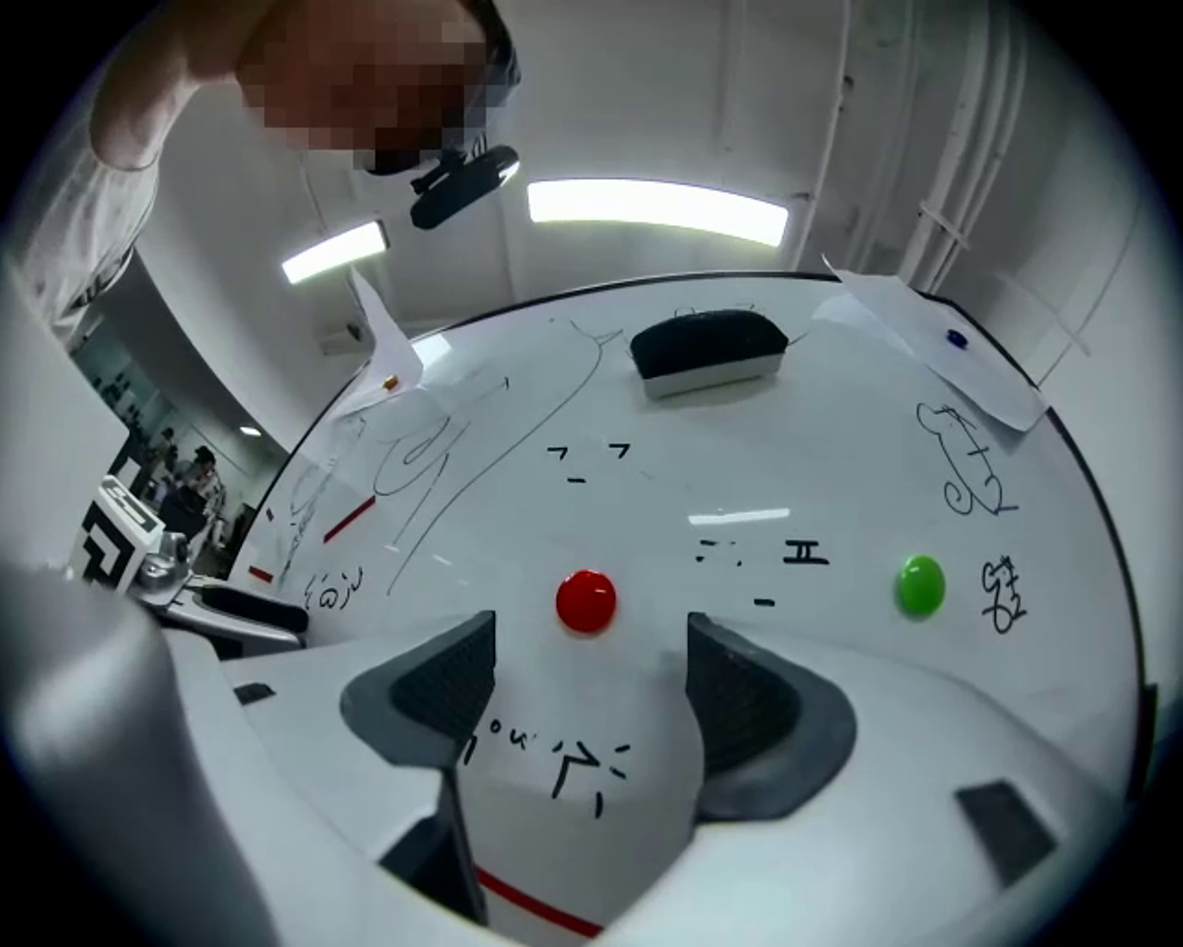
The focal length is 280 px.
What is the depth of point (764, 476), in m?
0.15
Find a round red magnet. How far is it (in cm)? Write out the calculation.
Position in the image: (585, 602)
Endpoints: (585, 570), (585, 633)
Size in the image = 633 − 570 = 63 px
Real size ≈ 3.1 cm
Distance = focal length × real size ÷ size in the image = 280 × 3.1 ÷ 63 = 13.8 cm
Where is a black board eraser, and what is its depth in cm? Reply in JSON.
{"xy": [712, 348], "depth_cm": 18.1}
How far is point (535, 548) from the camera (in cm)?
15.9
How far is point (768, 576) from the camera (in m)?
0.12
